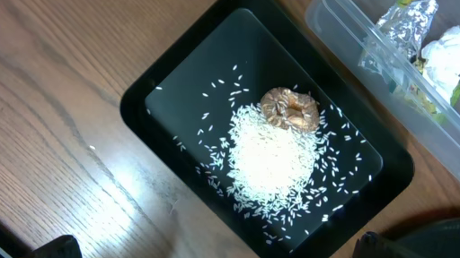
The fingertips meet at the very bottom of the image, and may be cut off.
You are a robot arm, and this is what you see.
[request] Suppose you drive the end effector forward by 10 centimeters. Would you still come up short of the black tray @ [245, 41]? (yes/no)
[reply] yes
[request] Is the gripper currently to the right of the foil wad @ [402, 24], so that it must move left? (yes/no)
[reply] no
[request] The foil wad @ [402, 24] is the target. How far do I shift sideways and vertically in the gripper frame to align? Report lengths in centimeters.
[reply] right: 18.8 centimeters, up: 5.4 centimeters
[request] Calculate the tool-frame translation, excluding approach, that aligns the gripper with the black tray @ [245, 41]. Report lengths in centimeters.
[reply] right: 2.9 centimeters, up: 3.5 centimeters
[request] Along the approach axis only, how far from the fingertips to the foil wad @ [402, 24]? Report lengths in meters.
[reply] 0.250 meters
